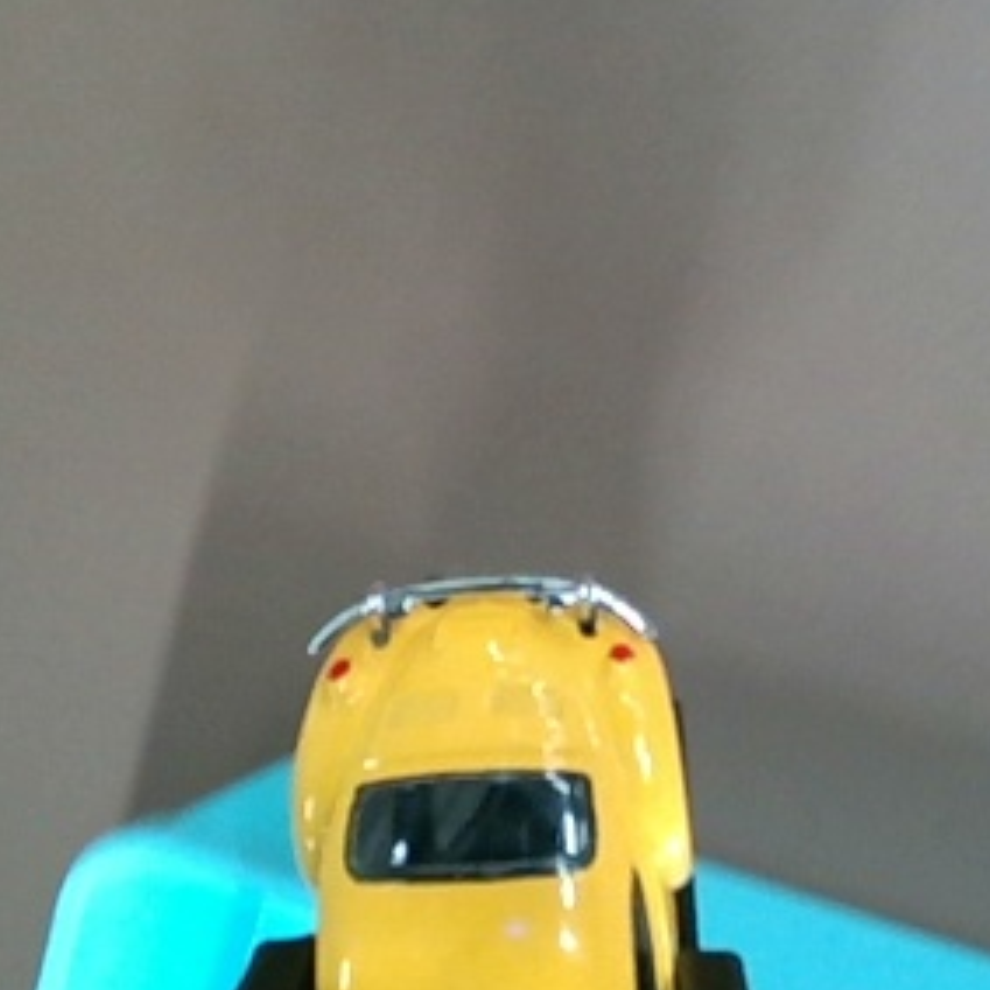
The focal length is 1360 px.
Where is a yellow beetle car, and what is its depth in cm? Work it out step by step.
Location: (491, 792)
Edges: (320, 972), (673, 972)
Apparent size = 673 − 320 = 353 px
Real size ≈ 3.7 cm
Distance = focal length × real size / apparent size = 1360 × 3.7 / 353 = 14.3 cm
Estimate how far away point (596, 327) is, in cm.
30.8
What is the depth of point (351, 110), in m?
0.307
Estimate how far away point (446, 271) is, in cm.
30.9
